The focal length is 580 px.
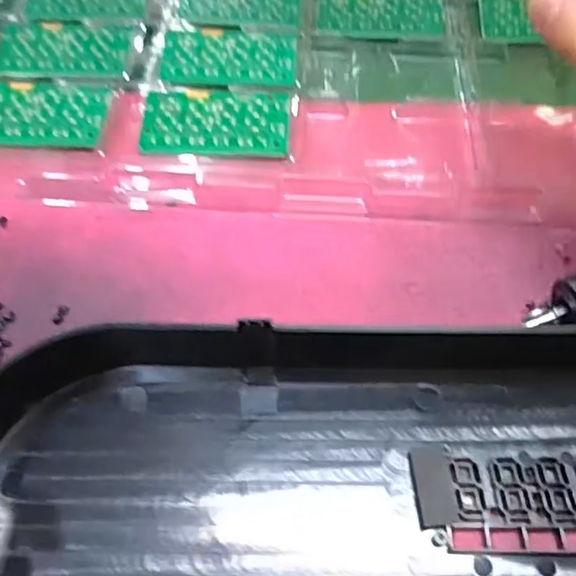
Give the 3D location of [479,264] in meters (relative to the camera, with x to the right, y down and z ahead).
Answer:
(0.107, -0.013, 0.325)

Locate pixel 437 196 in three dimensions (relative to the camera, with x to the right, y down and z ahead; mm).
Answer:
(89, -55, 347)

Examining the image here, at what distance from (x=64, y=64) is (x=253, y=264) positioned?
0.704 ft

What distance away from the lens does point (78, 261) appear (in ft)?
1.06

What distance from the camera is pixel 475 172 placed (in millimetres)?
359

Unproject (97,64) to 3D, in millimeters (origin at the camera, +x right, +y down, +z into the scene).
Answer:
(-133, -156, 407)

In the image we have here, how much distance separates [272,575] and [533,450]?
0.13m

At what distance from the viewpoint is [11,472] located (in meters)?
0.26

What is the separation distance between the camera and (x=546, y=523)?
0.24m

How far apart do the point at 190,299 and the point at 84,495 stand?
0.349 ft

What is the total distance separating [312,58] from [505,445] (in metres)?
0.29

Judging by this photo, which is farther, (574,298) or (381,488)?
(574,298)

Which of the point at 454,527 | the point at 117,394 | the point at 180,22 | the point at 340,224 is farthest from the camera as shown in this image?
the point at 180,22

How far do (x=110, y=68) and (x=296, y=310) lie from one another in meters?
0.23

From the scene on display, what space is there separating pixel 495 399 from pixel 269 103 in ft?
0.74

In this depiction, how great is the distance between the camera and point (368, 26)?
0.44 m

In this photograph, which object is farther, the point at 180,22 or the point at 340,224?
the point at 180,22

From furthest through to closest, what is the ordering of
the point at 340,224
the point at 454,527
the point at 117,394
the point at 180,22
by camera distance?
the point at 180,22 → the point at 340,224 → the point at 117,394 → the point at 454,527

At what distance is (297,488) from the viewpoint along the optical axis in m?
0.26

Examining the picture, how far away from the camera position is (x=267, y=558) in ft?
0.80

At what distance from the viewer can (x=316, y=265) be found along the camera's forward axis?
32.2 cm

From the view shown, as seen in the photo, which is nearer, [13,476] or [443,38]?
[13,476]

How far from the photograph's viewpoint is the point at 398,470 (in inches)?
10.23
